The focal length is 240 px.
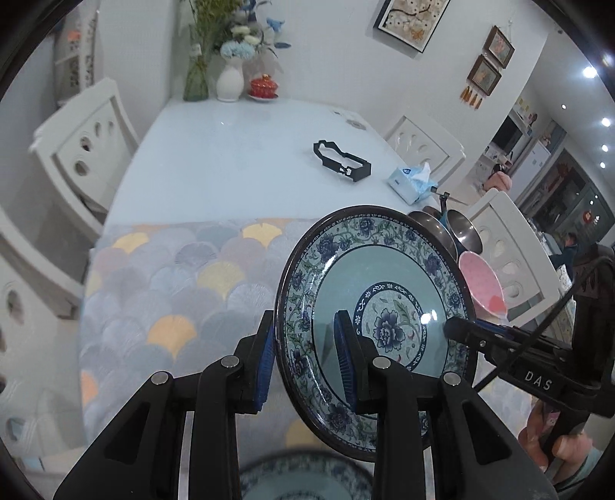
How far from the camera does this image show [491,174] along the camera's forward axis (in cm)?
283.1

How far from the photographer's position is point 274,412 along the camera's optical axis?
0.661ft

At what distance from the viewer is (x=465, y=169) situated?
1333mm

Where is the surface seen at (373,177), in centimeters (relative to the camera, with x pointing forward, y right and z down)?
(55.1, 17.1, -19.7)

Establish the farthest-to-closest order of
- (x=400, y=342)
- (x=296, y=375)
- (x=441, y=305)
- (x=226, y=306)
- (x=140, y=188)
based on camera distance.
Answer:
(x=140, y=188)
(x=226, y=306)
(x=441, y=305)
(x=400, y=342)
(x=296, y=375)

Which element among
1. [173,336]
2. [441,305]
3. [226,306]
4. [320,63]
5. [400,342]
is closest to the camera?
[400,342]

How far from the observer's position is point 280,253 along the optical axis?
0.321 meters

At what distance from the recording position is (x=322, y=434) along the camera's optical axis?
87mm

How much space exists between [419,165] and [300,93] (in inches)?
21.09

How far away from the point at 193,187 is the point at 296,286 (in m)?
0.335

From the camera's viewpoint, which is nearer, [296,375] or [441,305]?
[296,375]

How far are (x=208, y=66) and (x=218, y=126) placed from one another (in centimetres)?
29.8

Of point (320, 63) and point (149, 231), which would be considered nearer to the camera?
point (149, 231)

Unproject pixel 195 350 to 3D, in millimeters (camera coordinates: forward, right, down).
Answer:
(216, -115, 99)

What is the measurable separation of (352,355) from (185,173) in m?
0.430

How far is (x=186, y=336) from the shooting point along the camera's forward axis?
0.726 feet

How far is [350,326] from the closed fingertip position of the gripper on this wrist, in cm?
3.5

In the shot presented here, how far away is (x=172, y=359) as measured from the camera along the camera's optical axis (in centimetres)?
20.2

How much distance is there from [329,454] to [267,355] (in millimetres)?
188

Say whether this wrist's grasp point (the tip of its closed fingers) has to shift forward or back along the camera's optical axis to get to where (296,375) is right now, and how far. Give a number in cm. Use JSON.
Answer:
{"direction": "back", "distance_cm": 2.5}

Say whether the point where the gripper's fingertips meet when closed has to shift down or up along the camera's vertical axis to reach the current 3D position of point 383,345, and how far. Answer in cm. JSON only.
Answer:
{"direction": "down", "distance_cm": 2.3}

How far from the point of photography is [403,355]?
0.457ft

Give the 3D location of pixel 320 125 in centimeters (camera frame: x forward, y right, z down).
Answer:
(67.2, 5.1, -41.7)

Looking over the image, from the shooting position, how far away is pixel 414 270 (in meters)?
0.164

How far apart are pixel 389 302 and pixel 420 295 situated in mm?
32

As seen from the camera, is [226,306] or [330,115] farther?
[330,115]

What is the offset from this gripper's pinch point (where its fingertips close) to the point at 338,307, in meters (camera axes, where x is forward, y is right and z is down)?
(0.003, 0.020, -0.005)
